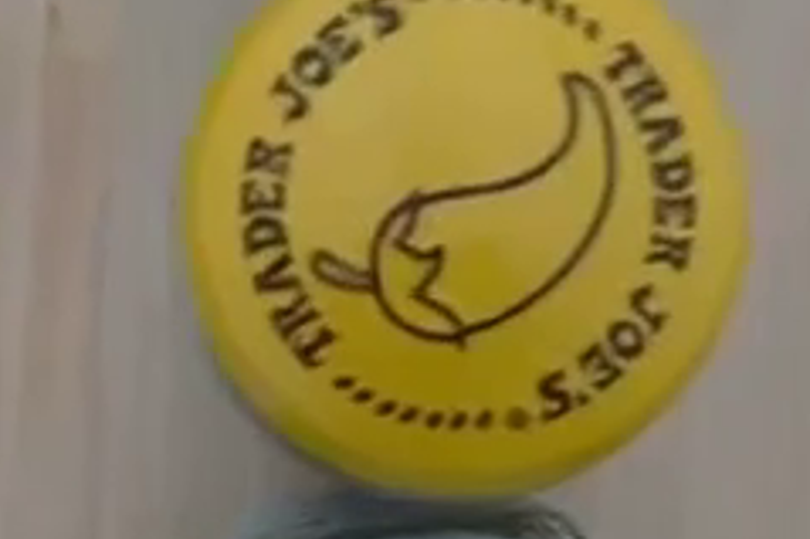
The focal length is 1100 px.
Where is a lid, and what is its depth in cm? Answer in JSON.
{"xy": [466, 222], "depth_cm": 9.0}
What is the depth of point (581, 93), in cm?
9.1
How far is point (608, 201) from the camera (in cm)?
9.1
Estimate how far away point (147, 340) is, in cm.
34.5
